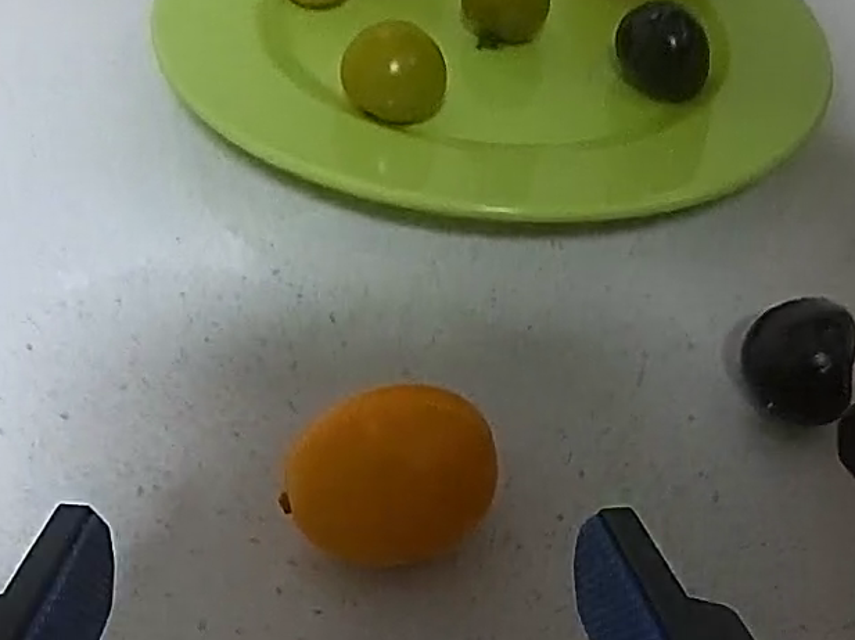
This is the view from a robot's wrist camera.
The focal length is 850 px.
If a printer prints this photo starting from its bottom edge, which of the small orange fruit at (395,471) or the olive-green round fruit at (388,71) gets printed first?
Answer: the small orange fruit
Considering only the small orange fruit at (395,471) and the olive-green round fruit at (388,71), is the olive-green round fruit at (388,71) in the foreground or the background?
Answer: the background
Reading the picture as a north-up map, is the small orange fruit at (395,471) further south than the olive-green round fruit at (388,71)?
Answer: yes
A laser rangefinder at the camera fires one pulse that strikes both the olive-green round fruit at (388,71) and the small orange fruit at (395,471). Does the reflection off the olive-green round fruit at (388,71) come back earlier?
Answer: no
